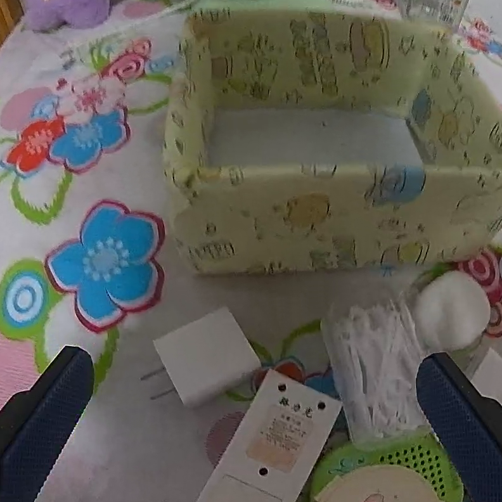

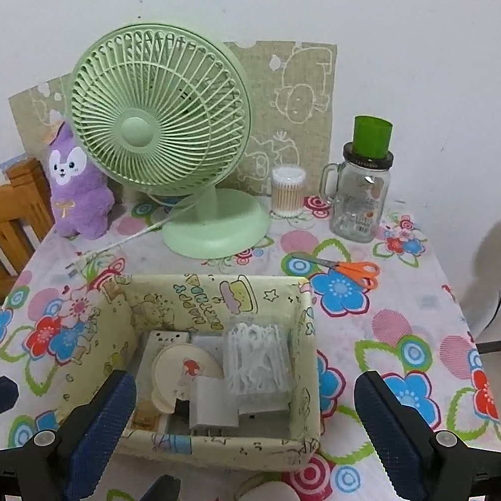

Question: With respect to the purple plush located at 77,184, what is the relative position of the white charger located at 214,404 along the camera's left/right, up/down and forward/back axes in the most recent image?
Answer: right by 25.6 cm, down by 28.0 cm, back by 18.4 cm

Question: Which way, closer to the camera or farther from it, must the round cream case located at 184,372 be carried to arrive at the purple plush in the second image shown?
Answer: farther

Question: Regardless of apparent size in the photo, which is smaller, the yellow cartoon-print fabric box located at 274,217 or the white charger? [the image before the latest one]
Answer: the white charger

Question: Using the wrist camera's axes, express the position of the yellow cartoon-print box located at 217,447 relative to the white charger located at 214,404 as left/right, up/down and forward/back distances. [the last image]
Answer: right by 0.8 cm, down by 0.1 cm, back by 7.7 cm

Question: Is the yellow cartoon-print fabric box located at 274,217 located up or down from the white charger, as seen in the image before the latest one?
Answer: up

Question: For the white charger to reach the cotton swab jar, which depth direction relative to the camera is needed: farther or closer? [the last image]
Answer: farther

